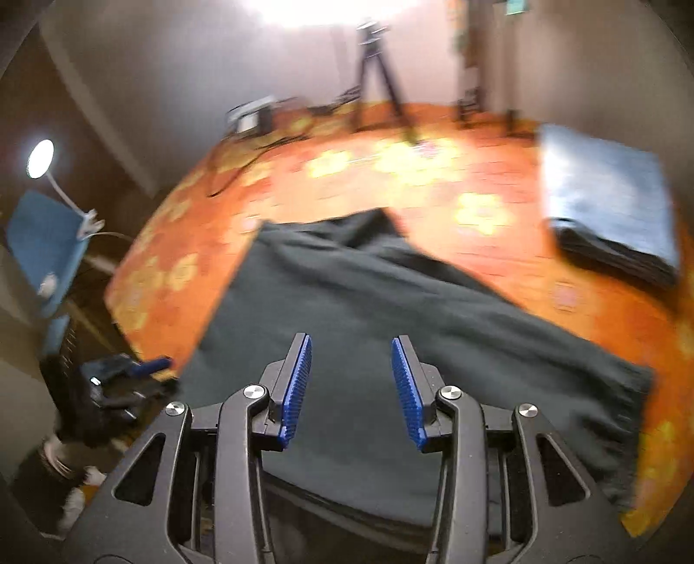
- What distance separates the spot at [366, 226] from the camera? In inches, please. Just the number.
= 11.9
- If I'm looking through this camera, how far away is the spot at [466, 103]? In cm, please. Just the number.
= 33.7
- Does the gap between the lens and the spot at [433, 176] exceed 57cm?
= no
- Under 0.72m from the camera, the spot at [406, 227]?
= yes
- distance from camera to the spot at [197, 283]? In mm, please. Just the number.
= 336
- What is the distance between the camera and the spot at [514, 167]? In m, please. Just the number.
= 0.306
